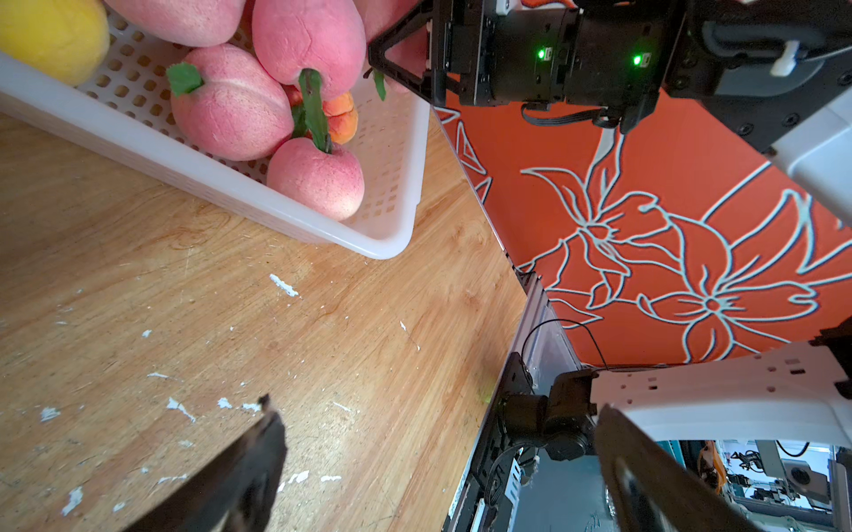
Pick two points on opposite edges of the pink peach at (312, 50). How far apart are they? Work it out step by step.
Physical span ≈ 7.7 cm
Edge pixels: (254, 50), (365, 50)
Apparent span = 365 - 254 = 111 px
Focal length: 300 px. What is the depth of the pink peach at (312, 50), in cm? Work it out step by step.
Distance from the camera = focal length · physical span / apparent span = 300 · 7.7 / 111 = 20.8 cm
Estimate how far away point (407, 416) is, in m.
0.322
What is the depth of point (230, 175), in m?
0.153
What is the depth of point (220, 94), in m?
0.189
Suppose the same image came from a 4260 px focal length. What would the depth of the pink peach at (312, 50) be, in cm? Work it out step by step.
Distance from the camera = focal length · physical span / apparent span = 4260 · 7.7 / 111 = 295.5 cm
